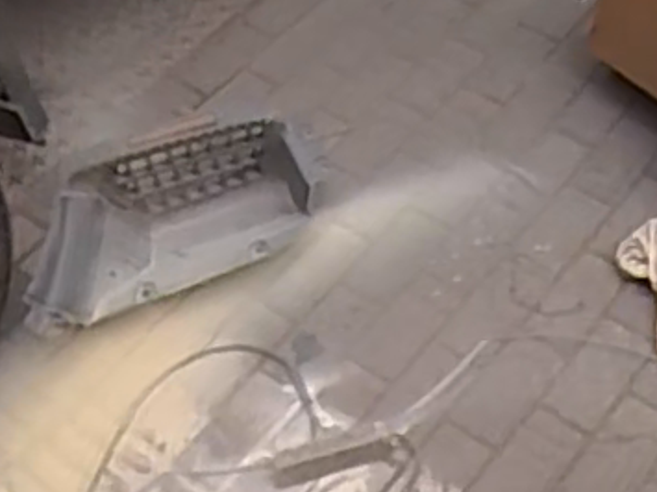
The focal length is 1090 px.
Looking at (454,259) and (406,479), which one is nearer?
(406,479)

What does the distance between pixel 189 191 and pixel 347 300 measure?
34.6cm

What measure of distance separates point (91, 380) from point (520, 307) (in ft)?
2.244

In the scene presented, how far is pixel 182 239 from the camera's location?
1893 millimetres

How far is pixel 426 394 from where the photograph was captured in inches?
65.22

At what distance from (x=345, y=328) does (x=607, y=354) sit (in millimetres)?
419

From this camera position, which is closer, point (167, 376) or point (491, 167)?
point (167, 376)

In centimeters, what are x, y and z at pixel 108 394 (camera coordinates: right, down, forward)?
(-33.8, 23.1, 173.5)

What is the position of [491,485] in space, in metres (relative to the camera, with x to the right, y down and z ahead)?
(0.234, 0.344, 1.551)

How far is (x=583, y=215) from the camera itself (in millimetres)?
1814

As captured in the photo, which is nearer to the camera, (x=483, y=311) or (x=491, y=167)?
(x=483, y=311)

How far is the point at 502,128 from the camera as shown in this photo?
6.470 ft

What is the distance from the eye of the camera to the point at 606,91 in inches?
76.53

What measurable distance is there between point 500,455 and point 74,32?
51.26 inches

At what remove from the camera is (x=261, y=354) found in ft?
5.758

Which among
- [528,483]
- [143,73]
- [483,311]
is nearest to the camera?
[528,483]

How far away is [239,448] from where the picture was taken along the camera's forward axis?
5.449 ft

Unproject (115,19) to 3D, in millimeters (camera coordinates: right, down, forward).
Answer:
(-437, -470, 2319)

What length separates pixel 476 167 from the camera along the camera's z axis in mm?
1937

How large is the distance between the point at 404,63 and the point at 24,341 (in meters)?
0.858

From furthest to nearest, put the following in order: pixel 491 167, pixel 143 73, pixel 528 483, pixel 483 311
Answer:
pixel 143 73
pixel 491 167
pixel 483 311
pixel 528 483

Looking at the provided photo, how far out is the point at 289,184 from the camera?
190.1 centimetres

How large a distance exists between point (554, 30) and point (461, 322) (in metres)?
0.800
